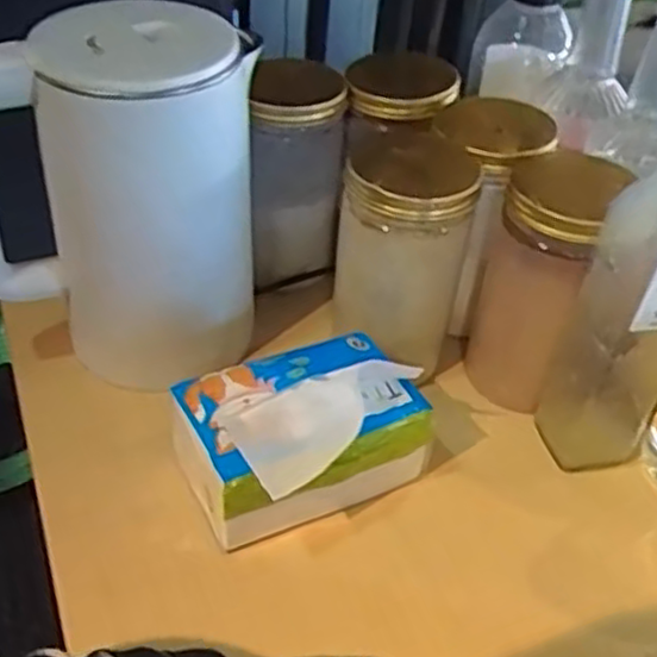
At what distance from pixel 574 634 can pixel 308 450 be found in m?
0.19

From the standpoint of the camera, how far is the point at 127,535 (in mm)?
509

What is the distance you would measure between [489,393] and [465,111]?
21.3 cm

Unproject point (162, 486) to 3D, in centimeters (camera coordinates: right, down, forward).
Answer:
(-10.9, 10.4, 52.3)

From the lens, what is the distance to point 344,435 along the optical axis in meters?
0.47

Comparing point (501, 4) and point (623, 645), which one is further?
point (501, 4)

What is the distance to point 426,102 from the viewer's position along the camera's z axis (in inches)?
24.39

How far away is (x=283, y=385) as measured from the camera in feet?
1.66

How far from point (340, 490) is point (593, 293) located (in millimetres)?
197

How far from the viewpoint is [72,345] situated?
2.072 ft

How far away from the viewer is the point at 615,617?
19.05 inches

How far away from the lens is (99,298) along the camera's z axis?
611 millimetres

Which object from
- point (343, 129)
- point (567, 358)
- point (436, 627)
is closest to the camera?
point (436, 627)

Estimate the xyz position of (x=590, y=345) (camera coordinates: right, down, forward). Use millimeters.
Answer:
(163, 11, 509)

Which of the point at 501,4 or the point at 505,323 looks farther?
the point at 501,4

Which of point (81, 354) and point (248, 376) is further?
point (81, 354)

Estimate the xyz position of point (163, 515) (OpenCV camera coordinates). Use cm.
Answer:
(-10.7, 12.1, 51.3)

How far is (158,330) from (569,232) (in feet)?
1.00

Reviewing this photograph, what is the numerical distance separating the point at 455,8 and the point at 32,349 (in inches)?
17.15

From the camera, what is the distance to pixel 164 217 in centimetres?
55.9

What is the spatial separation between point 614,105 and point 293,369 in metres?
0.32

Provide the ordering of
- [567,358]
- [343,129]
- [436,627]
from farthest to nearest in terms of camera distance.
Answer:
[343,129], [567,358], [436,627]

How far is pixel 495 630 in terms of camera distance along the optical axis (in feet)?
1.54
